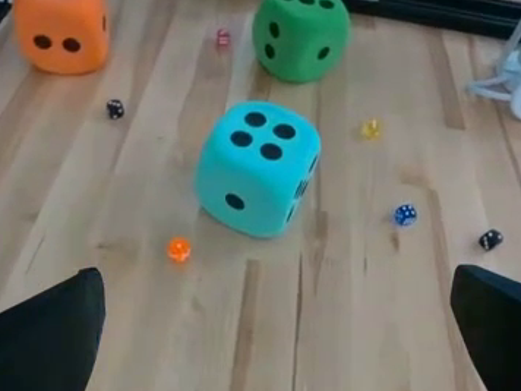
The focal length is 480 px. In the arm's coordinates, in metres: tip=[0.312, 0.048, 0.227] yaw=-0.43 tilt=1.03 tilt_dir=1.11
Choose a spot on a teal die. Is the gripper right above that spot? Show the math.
Teal die: pixel (259, 153)
Where the gripper would land: below the image
Gap right in the image ≈ 0.008 m
Gap up in the image ≈ 0.204 m
Image right, in the arm's axes = (cos(yaw), sin(yaw)) = (cos(-0.43), sin(-0.43)) = (0.909, -0.417)
Image up, in the arm's axes = (-sin(yaw), cos(yaw)) = (0.417, 0.909)
Move = gap right × image right + gap up × image up = 0.008 × (0.909, -0.417) + 0.204 × (0.417, 0.909) = (0.092, 0.182) m
Goal = tip + move = (0.312, 0.048) + (0.092, 0.182) = (0.404, 0.230) m
Length of the move = √(0.092² + 0.182²) = 0.204 m
Lined up (within 0.02 m)? 0.204 ≥ 0.02, so no
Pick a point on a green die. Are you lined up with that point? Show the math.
Green die: pixel (302, 18)
Where the gripper would land: below the image
Gap right in the image ≈ 0.052 m
Gap up in the image ≈ 0.400 m
Image right, in the arm's axes = (cos(yaw), sin(yaw)) = (cos(-0.43), sin(-0.43)) = (0.909, -0.417)
Image up, in the arm's axes = (-sin(yaw), cos(yaw)) = (0.417, 0.909)
Move = gap right × image right + gap up × image up = 0.052 × (0.909, -0.417) + 0.400 × (0.417, 0.909) = (0.214, 0.342) m
Goal = tip + move = (0.312, 0.048) + (0.214, 0.342) = (0.526, 0.390) m
Length of the move = √(0.214² + 0.342²) = 0.403 m
Lined up (within 0.02 m)? 0.403 ≥ 0.02, so no
